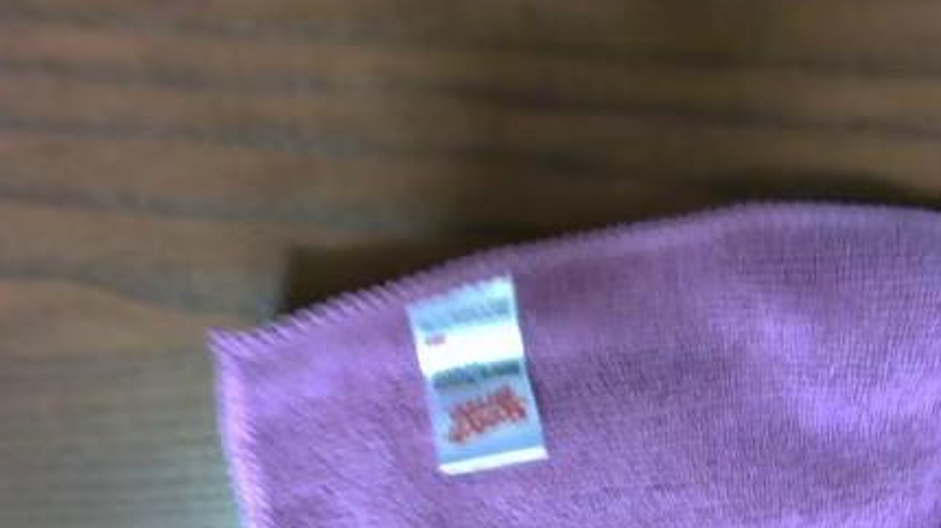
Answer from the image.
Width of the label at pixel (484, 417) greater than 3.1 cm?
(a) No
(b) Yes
a
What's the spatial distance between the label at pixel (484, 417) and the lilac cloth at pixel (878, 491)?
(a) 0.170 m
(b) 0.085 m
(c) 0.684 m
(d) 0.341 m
b
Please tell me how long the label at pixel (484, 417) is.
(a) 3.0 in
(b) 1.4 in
b
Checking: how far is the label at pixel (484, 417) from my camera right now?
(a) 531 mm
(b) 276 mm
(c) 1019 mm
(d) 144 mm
d
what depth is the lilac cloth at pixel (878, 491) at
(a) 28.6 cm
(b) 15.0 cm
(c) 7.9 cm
b
